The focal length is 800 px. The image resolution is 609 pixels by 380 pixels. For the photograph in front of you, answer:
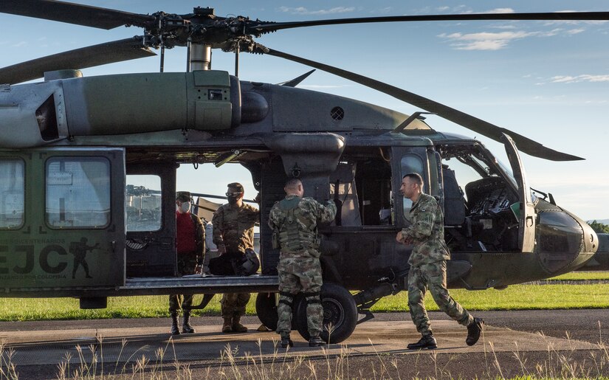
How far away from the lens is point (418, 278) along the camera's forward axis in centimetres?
930

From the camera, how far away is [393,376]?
725 centimetres

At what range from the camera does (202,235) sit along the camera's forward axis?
38.9ft

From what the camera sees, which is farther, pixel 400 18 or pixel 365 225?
pixel 365 225

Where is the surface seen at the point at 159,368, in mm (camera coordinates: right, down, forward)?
(-1430, 1765, 7875)

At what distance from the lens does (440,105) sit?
33.6ft

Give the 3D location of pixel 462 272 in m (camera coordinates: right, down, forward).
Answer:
(2.06, 1.08, 10.38)

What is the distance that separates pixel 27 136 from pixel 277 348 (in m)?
3.84

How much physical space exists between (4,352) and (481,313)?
8694 mm

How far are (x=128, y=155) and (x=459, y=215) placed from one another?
4.53 m

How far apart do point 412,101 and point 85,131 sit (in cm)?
411

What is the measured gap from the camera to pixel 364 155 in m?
11.1

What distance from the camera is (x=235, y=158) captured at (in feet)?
36.6

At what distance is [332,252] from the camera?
398 inches

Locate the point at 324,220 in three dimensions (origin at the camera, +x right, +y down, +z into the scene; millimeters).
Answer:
(238, 371, 9531)

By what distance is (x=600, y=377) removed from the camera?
6895mm

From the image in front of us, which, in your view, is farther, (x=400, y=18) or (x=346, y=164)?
(x=346, y=164)

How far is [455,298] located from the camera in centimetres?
1897

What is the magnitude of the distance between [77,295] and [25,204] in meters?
1.25

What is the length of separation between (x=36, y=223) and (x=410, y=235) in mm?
4397
